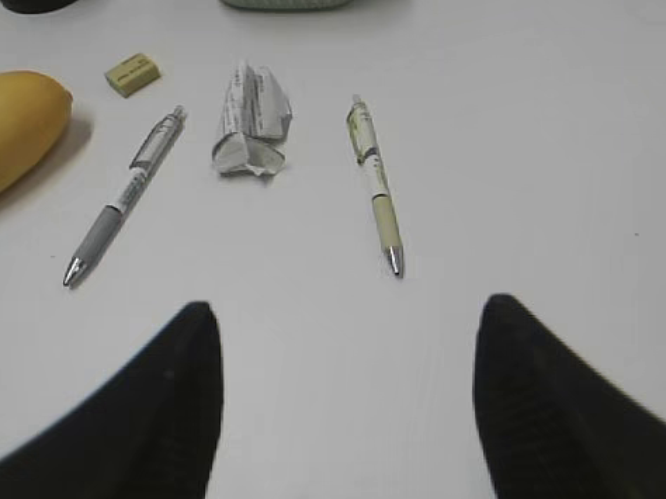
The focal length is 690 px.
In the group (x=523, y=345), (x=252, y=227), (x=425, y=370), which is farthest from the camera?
(x=252, y=227)

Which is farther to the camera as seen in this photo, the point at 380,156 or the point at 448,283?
the point at 380,156

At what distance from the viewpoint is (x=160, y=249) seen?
415 millimetres

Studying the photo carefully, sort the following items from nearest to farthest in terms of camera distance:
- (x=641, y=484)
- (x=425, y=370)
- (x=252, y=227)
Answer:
(x=641, y=484), (x=425, y=370), (x=252, y=227)

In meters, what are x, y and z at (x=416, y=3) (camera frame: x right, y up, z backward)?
(0.065, 0.193, -0.528)

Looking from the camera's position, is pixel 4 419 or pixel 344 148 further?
pixel 344 148

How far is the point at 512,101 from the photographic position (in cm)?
46.3

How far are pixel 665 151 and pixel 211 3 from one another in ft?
1.164

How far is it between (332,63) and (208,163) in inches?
4.82

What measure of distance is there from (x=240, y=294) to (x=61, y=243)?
11.8 centimetres

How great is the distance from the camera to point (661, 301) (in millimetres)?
373

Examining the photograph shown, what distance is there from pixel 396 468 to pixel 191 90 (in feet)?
0.977

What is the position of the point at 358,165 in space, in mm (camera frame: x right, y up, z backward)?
(17, 54, -441)

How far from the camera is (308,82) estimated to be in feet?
1.598

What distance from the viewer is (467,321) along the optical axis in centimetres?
37.4

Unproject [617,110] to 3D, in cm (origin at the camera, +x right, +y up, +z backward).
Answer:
(19.1, 9.3, -45.3)

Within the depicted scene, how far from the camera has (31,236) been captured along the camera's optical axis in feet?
1.401

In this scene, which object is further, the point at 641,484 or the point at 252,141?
the point at 252,141

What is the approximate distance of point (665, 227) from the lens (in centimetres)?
39.9

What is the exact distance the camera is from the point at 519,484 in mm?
100

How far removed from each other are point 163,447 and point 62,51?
50.0 centimetres

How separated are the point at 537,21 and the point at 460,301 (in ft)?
0.825

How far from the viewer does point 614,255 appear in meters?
0.391
